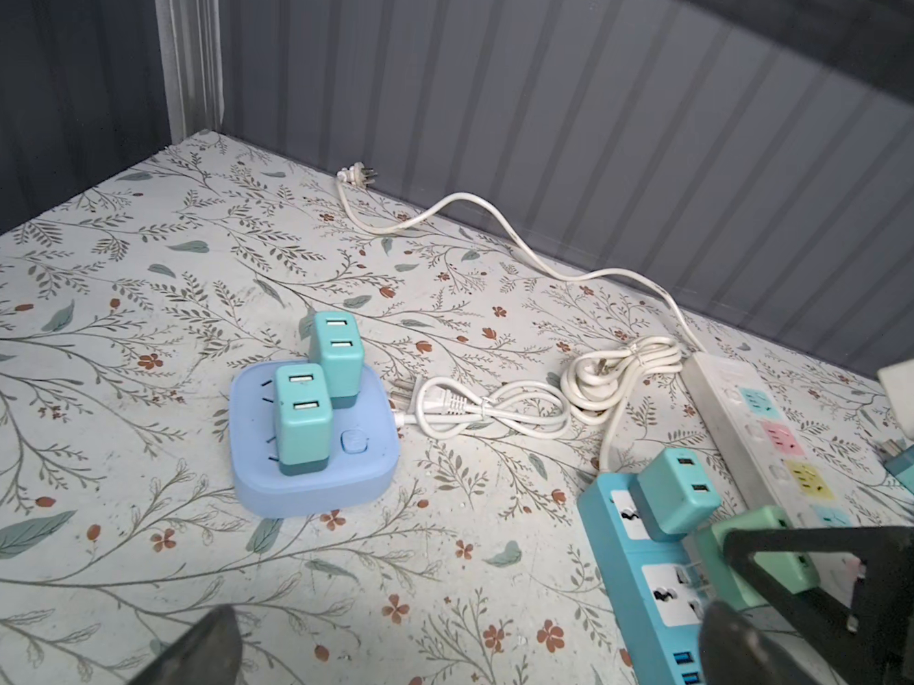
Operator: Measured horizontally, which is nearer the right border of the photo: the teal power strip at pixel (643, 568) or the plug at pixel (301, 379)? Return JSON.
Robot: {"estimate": "the teal power strip"}
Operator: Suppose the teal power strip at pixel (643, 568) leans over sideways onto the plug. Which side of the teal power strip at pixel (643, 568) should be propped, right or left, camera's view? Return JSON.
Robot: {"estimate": "left"}
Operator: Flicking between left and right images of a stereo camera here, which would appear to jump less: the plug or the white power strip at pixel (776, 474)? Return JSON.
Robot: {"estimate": "the white power strip"}
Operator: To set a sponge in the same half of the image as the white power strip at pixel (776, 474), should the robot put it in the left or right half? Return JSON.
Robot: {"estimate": "right"}
